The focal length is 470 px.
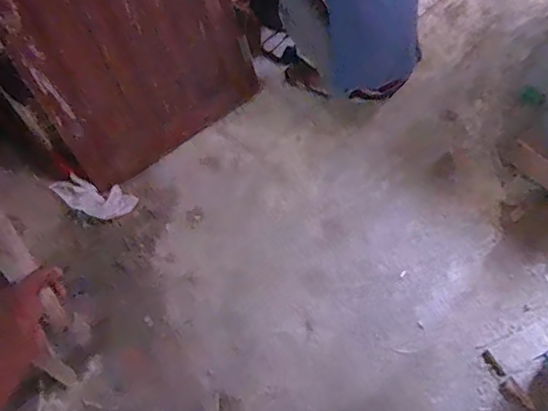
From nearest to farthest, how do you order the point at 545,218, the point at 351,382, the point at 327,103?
the point at 351,382
the point at 545,218
the point at 327,103

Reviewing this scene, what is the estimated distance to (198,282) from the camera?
1.60 m

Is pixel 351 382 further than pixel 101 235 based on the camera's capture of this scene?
No

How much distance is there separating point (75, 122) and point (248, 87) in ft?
2.31

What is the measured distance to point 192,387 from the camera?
4.630ft

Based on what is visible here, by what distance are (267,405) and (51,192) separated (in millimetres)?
1000

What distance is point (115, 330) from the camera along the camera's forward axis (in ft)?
4.91

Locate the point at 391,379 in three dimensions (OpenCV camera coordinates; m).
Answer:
(0.341, 0.505, 1.377)

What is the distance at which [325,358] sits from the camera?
141.7 cm

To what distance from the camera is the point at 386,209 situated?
170.2 cm

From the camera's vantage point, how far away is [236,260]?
1631 mm

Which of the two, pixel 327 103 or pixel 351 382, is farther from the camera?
pixel 327 103

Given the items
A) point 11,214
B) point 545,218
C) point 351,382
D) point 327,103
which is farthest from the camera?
point 327,103

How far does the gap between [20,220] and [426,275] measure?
1.38 meters

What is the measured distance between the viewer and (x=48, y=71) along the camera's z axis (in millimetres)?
1454

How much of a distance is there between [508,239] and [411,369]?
0.62m

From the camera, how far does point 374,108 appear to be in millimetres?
1895

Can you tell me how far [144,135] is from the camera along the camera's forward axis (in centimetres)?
168.0

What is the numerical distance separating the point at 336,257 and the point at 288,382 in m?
0.45

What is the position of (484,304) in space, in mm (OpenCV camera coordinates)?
(688, 325, 1575)

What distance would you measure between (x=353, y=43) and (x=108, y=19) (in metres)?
0.93

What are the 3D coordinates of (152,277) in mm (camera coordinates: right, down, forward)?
(-421, 250, 1591)

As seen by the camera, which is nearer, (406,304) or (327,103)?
(406,304)
